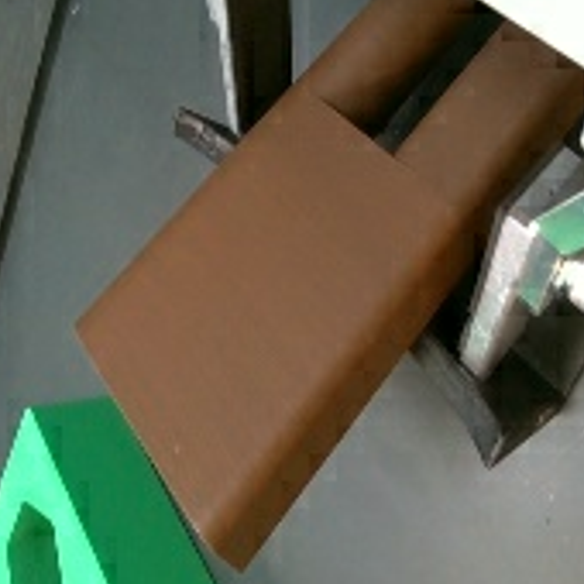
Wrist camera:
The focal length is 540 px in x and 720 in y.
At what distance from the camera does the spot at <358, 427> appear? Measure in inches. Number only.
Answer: 8.4
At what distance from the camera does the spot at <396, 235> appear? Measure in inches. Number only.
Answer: 4.7
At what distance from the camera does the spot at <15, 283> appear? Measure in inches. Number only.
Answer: 14.8
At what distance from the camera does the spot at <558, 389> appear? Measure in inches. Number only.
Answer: 6.4
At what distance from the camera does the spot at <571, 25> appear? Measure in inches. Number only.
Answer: 2.7
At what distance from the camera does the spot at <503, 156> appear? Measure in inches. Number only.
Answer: 4.9
